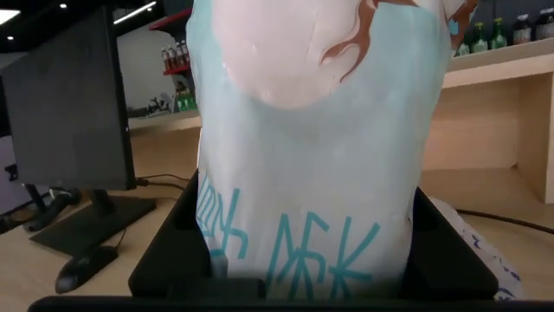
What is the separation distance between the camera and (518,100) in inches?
15.94

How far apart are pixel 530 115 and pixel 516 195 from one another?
11.4 centimetres

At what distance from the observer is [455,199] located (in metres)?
0.431

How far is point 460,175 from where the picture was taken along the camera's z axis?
0.468m

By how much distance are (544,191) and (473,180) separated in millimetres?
87

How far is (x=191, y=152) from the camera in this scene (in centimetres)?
71.7

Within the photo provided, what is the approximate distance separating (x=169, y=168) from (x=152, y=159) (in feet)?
0.189

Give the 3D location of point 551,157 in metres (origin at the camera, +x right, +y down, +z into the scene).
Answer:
(0.354, 0.002, 0.360)

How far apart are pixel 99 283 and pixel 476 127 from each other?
650 millimetres

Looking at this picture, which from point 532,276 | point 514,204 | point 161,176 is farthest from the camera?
point 161,176

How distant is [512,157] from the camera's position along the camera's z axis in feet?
1.442

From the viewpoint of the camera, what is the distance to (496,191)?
421 millimetres

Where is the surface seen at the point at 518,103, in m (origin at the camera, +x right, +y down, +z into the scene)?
(0.352, -0.076, 0.406)

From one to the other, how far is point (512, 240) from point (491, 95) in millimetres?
208

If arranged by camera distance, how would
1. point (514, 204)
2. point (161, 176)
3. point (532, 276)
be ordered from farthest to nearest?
point (161, 176), point (514, 204), point (532, 276)

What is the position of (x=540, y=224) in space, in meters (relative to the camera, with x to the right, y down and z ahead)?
(0.335, 0.086, 0.355)

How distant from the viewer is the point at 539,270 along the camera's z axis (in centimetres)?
29.9

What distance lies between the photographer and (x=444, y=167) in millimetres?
490

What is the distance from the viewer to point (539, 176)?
38.5cm

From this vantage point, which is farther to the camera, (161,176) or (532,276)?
(161,176)

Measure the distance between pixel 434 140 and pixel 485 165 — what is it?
3.43 inches

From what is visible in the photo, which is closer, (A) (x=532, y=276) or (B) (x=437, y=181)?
(A) (x=532, y=276)
